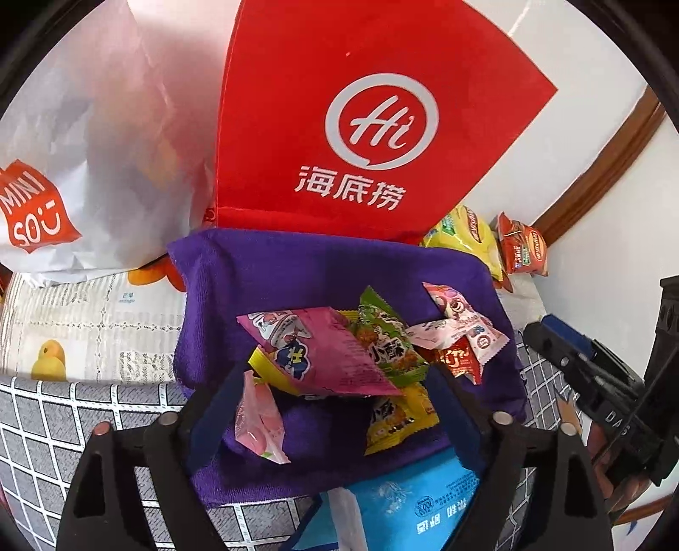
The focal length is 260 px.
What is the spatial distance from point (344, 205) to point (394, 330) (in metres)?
0.117

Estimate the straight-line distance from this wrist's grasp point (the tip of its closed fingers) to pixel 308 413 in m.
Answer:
0.086

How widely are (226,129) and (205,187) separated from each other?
9.4 centimetres

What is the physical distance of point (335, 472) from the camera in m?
0.152

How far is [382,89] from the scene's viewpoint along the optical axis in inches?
5.08

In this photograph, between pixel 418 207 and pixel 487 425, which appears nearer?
pixel 487 425

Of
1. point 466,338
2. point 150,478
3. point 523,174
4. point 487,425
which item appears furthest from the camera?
point 523,174

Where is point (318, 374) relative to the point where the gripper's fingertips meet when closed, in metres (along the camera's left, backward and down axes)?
(0.009, -0.020, 0.013)

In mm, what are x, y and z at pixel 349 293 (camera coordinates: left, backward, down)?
(-15, -258, -1)

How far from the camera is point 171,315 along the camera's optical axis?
19.3cm

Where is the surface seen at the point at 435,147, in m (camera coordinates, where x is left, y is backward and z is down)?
(-0.080, -0.174, -0.118)

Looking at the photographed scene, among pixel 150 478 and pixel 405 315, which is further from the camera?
pixel 405 315

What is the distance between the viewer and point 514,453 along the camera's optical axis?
51mm

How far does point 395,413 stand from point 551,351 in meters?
0.121

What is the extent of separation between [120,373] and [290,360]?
148 millimetres

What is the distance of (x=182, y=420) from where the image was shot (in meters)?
0.065

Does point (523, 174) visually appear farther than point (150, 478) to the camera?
Yes

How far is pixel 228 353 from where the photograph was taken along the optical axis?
0.181 metres

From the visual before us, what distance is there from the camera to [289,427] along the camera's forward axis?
0.180 m

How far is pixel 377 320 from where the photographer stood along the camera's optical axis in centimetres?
20.3

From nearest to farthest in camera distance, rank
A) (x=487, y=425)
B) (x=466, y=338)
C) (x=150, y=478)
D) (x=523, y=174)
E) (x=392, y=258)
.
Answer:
(x=487, y=425), (x=150, y=478), (x=466, y=338), (x=392, y=258), (x=523, y=174)

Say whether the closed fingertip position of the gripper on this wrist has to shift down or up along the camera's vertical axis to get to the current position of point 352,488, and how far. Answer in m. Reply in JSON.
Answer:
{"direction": "down", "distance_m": 0.092}

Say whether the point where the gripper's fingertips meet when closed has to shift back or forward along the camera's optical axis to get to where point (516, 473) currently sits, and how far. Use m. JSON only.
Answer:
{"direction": "back", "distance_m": 0.087}

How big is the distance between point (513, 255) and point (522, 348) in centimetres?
19.3

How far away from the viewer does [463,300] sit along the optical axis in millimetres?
267

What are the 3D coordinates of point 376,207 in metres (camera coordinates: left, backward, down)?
(-0.038, -0.229, -0.080)

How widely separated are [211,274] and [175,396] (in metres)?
0.100
